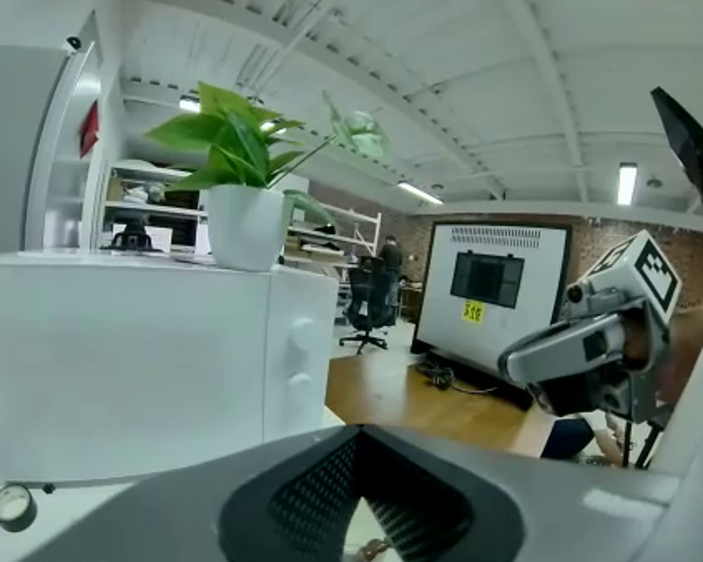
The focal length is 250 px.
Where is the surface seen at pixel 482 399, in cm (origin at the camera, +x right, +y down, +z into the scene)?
(35.6, 31.3, 58.1)

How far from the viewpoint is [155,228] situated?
202.5cm

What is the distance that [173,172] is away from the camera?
8.678ft

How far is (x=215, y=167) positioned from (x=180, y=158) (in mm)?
4415

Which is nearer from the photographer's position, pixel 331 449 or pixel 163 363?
pixel 331 449

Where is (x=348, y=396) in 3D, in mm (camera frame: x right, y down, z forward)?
(-8, 268, 542)

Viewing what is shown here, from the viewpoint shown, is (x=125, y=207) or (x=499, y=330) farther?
(x=125, y=207)

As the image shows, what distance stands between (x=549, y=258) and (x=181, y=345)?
2.408 ft

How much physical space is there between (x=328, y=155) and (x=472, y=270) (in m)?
3.886

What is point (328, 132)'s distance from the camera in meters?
3.397

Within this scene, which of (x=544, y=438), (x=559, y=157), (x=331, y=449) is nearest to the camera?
(x=331, y=449)

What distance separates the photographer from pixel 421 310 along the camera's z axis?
82.6 cm

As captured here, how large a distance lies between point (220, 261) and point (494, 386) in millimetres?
752

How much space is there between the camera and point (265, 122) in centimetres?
28.9

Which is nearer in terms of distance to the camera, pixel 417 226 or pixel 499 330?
pixel 499 330

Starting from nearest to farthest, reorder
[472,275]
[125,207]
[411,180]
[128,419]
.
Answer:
1. [128,419]
2. [472,275]
3. [125,207]
4. [411,180]

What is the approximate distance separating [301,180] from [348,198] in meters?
0.925

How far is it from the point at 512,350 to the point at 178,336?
1.018ft

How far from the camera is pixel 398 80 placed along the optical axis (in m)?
2.110

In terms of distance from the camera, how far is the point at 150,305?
0.653 feet

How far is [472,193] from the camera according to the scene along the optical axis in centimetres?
422.0

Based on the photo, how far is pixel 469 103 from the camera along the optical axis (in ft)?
7.183

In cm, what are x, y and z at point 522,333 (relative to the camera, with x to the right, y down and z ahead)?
(44.2, 12.7, 56.4)
